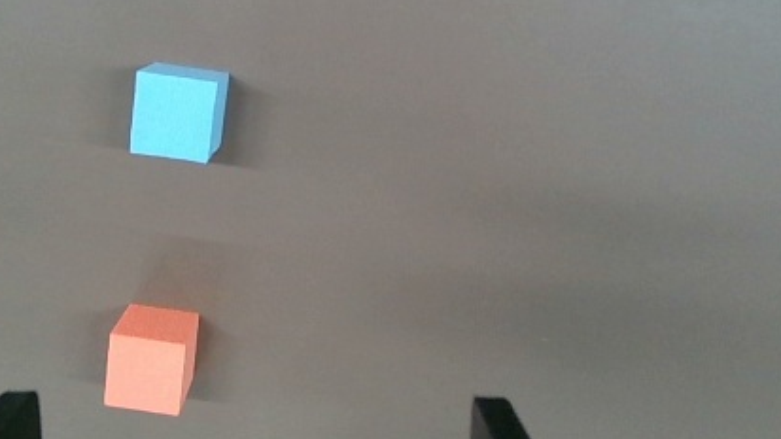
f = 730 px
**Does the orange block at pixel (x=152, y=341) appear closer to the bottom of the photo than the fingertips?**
No.

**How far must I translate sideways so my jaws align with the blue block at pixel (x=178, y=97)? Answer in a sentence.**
In the left-right direction, the blue block at pixel (x=178, y=97) is displaced from the claw by 80 mm to the left.

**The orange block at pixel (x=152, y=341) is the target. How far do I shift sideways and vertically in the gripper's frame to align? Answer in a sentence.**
The alignment correction needed for the orange block at pixel (x=152, y=341) in the gripper's own frame is 110 mm to the left and 139 mm down.

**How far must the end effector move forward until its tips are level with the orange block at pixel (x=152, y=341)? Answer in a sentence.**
In the gripper's forward direction, the gap from the tips to the orange block at pixel (x=152, y=341) measures 395 mm.

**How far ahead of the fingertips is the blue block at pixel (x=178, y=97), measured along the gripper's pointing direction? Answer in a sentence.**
Ignoring sideways offset, the blue block at pixel (x=178, y=97) is ahead of the fingertips along the gripper's pointing direction by 366 mm.

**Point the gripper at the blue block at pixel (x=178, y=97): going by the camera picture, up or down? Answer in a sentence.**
In the camera picture, the vertical way to aim at the blue block at pixel (x=178, y=97) is up.

